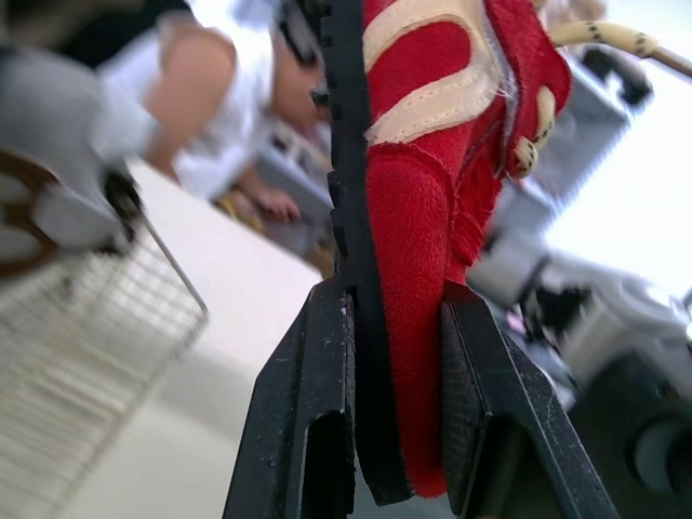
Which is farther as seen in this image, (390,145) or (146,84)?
(146,84)

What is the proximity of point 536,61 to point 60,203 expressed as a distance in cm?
18.4

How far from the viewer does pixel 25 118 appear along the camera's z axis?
16.2 centimetres

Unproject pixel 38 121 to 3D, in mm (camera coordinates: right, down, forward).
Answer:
(-121, -52, 163)

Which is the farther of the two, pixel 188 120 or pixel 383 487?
pixel 188 120

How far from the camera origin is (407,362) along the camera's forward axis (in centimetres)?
7.7

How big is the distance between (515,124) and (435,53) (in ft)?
0.104

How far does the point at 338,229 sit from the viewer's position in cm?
8.7

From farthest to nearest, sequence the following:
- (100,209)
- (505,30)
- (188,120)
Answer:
(188,120) → (100,209) → (505,30)

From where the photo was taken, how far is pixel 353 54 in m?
0.104

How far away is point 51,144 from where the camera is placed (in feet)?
0.544

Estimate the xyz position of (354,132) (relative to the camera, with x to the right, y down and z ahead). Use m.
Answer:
(0.001, -0.027, 0.095)

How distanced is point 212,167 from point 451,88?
0.963 m

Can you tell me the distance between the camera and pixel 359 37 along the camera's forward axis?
0.105 m

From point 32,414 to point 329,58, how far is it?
0.297m

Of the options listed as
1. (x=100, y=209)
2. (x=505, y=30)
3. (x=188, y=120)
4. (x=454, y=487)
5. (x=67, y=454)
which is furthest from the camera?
(x=188, y=120)

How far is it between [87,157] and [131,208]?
0.037m

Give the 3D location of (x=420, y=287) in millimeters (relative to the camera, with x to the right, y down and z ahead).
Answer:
(13, 6, 79)

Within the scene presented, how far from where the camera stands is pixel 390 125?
0.091 m

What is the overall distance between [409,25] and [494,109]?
2.9 centimetres

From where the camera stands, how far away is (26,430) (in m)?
0.258

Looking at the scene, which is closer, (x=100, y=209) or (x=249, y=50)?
(x=100, y=209)

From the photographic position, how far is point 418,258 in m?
0.080
